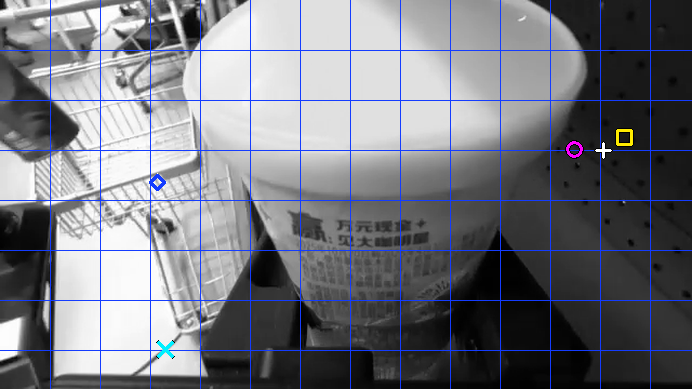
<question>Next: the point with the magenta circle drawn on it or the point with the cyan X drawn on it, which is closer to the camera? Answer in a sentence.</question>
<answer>The point with the magenta circle drawn on it is nearer.</answer>
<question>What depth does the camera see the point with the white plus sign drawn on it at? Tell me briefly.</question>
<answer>Estimated at 30 centimetres.</answer>
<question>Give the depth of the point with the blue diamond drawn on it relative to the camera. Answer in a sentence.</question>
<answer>I'd estimate 74 centimetres.</answer>
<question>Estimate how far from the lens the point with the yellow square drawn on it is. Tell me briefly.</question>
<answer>Approximately 28 centimetres.</answer>
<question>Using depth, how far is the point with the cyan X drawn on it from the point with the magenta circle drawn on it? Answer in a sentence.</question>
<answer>It's about 127 centimetres.</answer>
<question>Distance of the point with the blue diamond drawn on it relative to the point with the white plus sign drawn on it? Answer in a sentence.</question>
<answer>My estimate is 76 centimetres.</answer>
